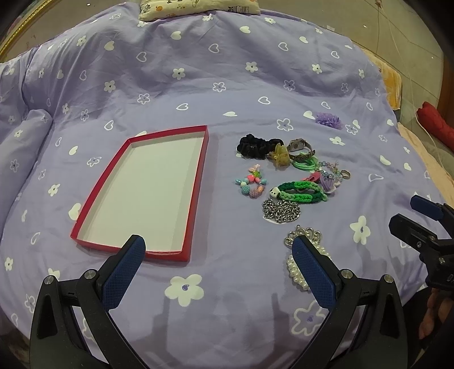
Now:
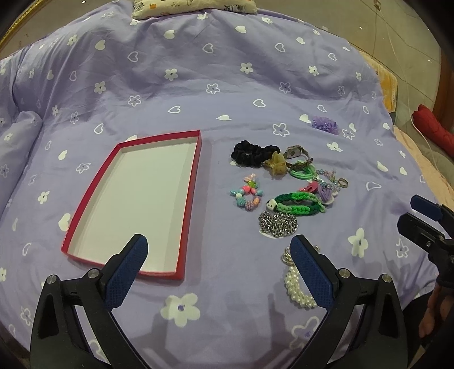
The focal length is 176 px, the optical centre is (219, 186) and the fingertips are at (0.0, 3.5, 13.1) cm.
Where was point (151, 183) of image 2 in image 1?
[160, 175]
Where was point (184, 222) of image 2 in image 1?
[190, 209]
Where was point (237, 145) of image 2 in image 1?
[242, 139]
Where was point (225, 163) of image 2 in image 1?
[231, 155]
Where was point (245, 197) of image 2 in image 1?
[250, 185]
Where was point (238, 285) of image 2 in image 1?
[241, 266]
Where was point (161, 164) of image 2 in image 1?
[170, 157]
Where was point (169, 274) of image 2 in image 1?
[176, 253]
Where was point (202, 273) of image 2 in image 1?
[207, 254]
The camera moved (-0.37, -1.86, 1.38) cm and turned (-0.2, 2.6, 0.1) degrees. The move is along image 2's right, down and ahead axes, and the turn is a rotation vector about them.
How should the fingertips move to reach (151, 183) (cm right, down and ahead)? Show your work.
Match in image 1: (160, 175)
Lens distortion: small
Without the rotation = (160, 175) rotated by (0.2, -2.6, -0.1) degrees = (151, 174)
Disparity in y = 174 - 183 = -9 px, too small to triangulate
Depth ≈ 29.9 cm
Right of the camera ≈ -12.1 cm
Down from the camera ≈ -0.5 cm
From the fingertips = (right, down, depth) - fingertips = (-12.1, -0.5, 29.9) - (0.0, 3.5, 13.1) = (-12.1, -4.0, 16.8) cm
Between the fingers? no
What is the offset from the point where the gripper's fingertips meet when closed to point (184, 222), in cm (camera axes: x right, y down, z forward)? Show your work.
Match in image 1: (190, 209)
Lens distortion: too large to triangulate
Depth ≈ 21.1 cm
Right of the camera ≈ -4.3 cm
Down from the camera ≈ 4.5 cm
From the fingertips = (right, down, depth) - fingertips = (-4.3, 4.5, 21.1) - (0.0, 3.5, 13.1) = (-4.3, 1.0, 8.0) cm
Between the fingers? no
